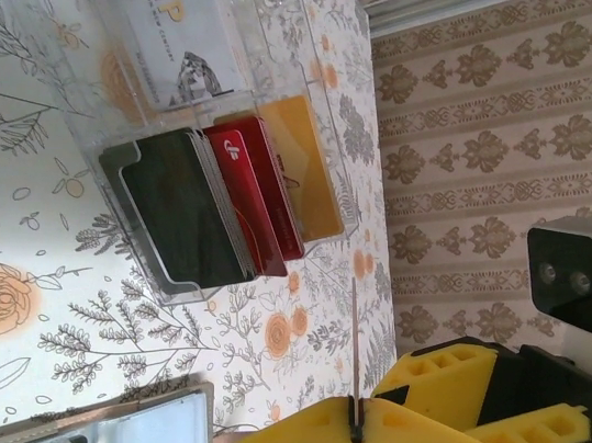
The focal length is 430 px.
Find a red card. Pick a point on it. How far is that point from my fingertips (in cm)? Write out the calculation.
Where the fingertips would meet: pixel (355, 420), depth ≈ 9.4 cm
Red card: pixel (227, 143), depth ≈ 22.4 cm
Forward = object depth − fingertip depth = 22.4 − 9.4 = 13.0 cm
Right of the fingertips ≈ -6.5 cm
Down from the fingertips ≈ -9.8 cm
Total distance = √(forward² + right² + down²) = √(13.0² + (-6.5)² + (-9.8)²) = 17.5 cm
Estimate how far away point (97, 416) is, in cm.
21.3
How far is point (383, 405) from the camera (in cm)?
8.5
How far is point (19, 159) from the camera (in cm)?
18.9
